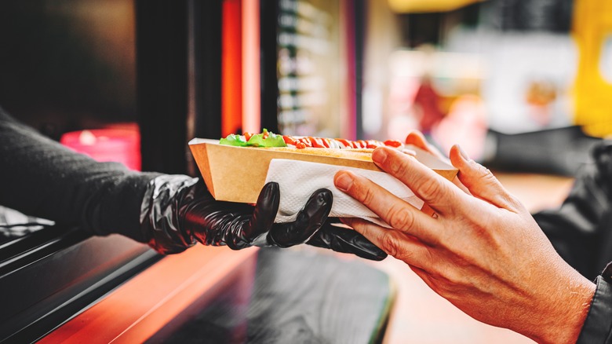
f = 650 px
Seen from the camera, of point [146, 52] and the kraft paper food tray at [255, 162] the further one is point [146, 52].
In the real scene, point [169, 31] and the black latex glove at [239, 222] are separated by 386 millimeters, point to point.
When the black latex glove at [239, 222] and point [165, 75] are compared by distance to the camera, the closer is the black latex glove at [239, 222].
